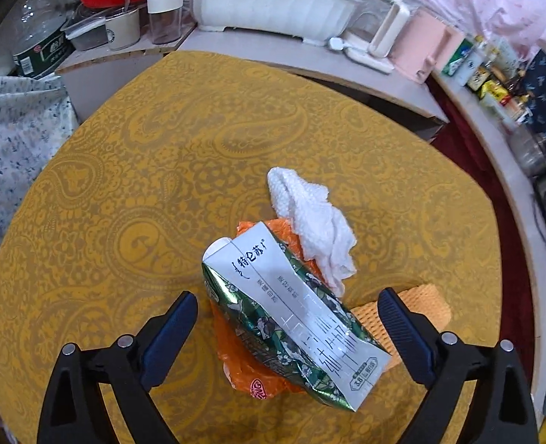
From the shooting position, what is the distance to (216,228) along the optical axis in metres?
0.198

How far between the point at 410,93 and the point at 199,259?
630mm

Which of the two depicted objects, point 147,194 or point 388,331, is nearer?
point 388,331

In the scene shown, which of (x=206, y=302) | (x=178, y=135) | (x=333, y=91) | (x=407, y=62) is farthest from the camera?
(x=407, y=62)

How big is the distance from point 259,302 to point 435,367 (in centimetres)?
8.7

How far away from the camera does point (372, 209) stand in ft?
0.770

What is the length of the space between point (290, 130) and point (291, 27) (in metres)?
0.376

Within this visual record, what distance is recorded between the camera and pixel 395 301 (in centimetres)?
9.0

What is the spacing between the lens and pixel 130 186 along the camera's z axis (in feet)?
0.652

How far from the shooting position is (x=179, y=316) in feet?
0.304

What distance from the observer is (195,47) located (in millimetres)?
366

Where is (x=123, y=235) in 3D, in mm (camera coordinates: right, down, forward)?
(-134, 12, 179)

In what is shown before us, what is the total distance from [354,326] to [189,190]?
0.583 ft

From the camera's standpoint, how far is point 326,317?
0.119 metres

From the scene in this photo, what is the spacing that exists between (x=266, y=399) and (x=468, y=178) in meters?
0.468

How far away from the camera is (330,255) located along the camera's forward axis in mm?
171

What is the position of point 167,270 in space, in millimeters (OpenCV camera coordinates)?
(-87, 39, 175)

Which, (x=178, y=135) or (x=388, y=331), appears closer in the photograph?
(x=388, y=331)

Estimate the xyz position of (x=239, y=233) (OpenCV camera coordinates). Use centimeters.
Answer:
(-2.5, 0.8, 17.2)

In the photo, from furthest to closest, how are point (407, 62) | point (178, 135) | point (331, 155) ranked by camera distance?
point (407, 62), point (331, 155), point (178, 135)

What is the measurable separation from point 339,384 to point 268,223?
4.86 inches

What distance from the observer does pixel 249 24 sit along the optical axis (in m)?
0.398

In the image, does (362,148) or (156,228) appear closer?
(156,228)
